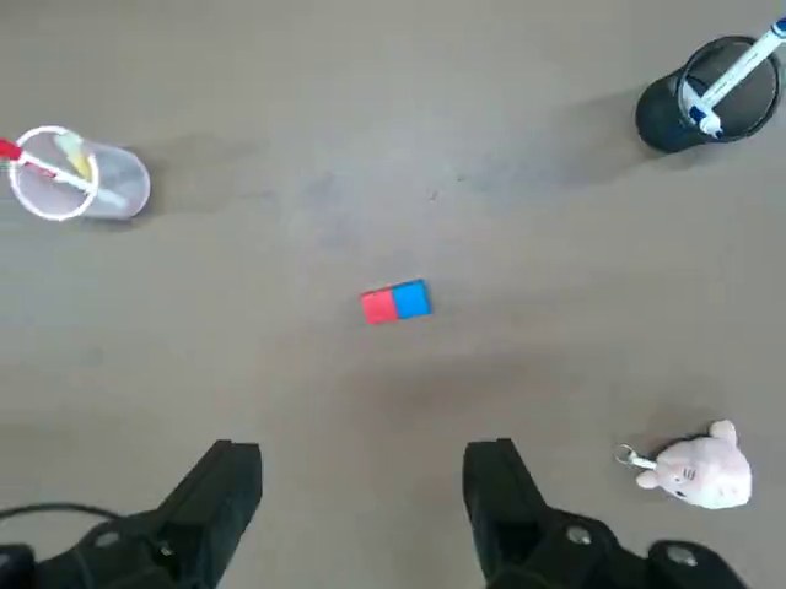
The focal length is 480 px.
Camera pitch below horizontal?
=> Approx. 82 degrees.
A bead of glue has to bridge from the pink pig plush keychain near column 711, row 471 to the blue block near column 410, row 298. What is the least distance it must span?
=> Approx. 28.5 centimetres.
